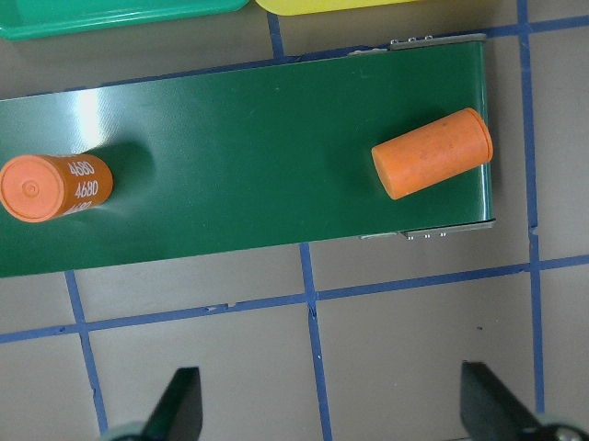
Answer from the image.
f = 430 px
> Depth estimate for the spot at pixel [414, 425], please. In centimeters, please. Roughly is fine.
48 centimeters.
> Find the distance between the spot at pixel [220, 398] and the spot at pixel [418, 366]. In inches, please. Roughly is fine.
9 inches.
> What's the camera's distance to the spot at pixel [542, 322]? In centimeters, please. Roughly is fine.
46 centimeters.
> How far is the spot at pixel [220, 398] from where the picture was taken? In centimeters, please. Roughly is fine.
47 centimeters.
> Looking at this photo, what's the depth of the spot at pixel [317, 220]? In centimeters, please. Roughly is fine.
37 centimeters.
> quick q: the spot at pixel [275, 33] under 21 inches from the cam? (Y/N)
Y.
